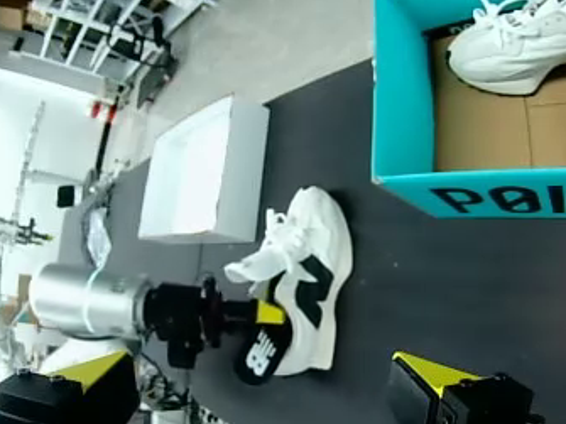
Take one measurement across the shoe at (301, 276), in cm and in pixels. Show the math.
Actual size ≈ 22.6 cm
Opposite edges: (269, 212), (334, 344)
Apparent size = √((334 - 269)² + (344 - 212)²) = 147 px
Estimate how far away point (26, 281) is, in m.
3.62
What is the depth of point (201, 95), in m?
2.80
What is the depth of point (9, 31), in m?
3.50
